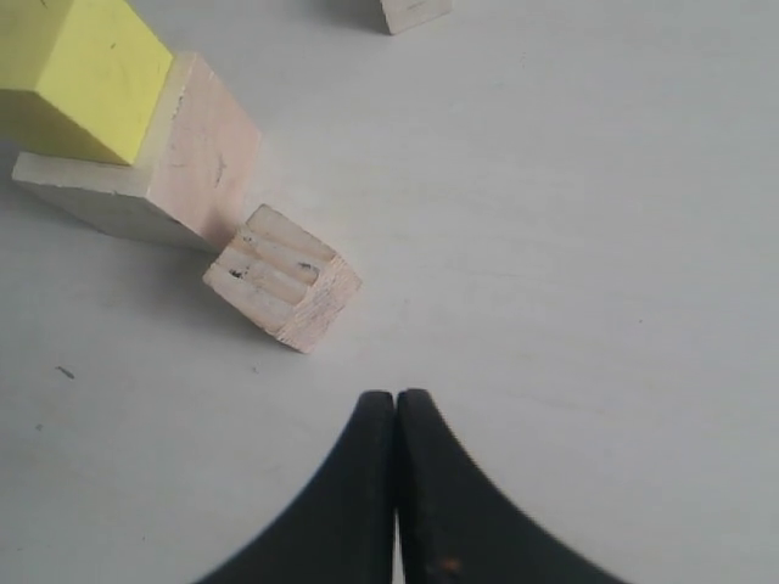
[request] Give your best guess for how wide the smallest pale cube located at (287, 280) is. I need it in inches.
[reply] 2.6 in
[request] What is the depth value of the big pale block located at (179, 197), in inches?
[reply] 11.8 in
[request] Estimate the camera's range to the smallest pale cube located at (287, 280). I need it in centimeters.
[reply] 28.4 cm
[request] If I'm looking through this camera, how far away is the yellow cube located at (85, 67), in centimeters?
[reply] 24.7 cm
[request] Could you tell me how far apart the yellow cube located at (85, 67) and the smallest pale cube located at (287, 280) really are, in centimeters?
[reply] 12.1 cm
